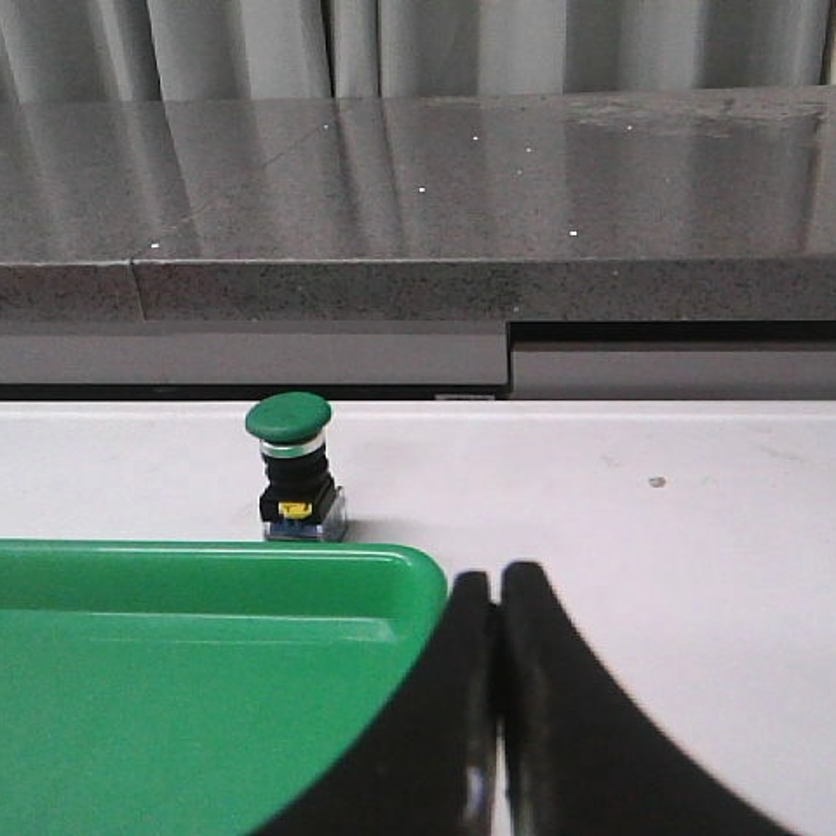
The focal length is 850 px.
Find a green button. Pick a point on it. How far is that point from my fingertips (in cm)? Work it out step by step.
Where the fingertips would meet: at (508, 631), depth ~ 11.7 cm
Green button: at (293, 417), depth ~ 38.4 cm
Ahead = object depth - fingertip depth = 38.4 - 11.7 = 26.7 cm
Right of the fingertips ~ -9.5 cm
Down from the fingertips ~ -2.4 cm
Total distance = sqrt(ahead**2 + right**2 + down**2) = sqrt(26.7**2 + (-9.5)**2 + (-2.4)**2) = 28.4 cm
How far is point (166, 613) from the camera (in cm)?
38.5
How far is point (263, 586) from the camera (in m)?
0.38
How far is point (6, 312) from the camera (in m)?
0.54
